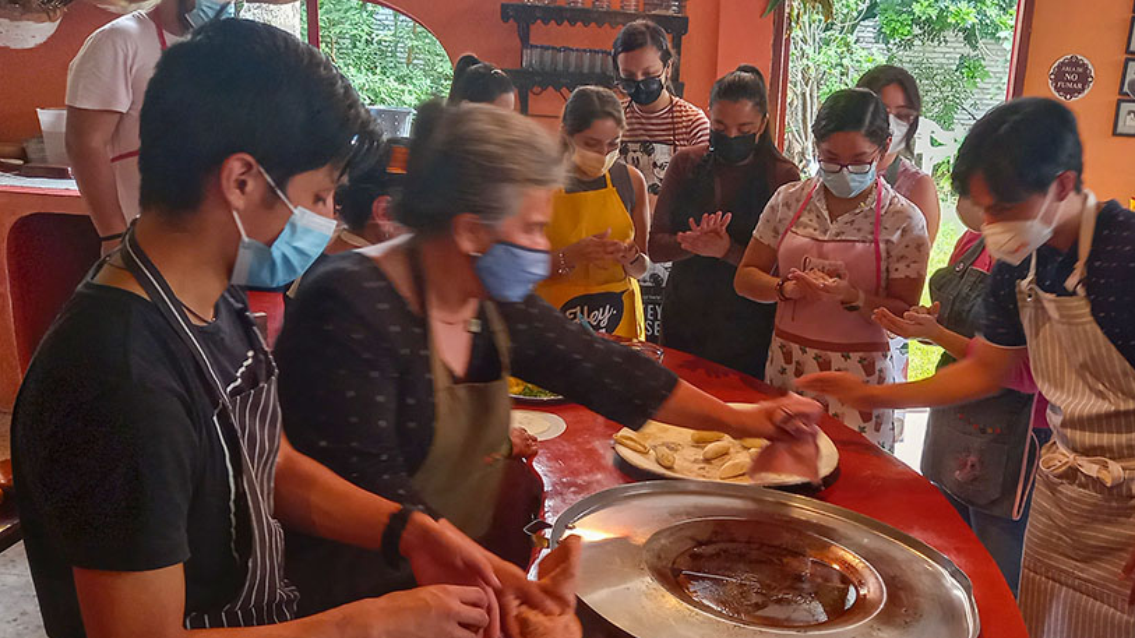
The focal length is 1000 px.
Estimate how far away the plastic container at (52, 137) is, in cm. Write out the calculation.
Opposite edges: (51, 108), (54, 165)
Physical size ~ 32.4 cm
Size in the image = sqrt((54 - 51)**2 + (165 - 108)**2) = 57 px
Distance from the camera = focal length * physical size / size in the image = 1000 * 32.4 / 57 = 568.4 cm
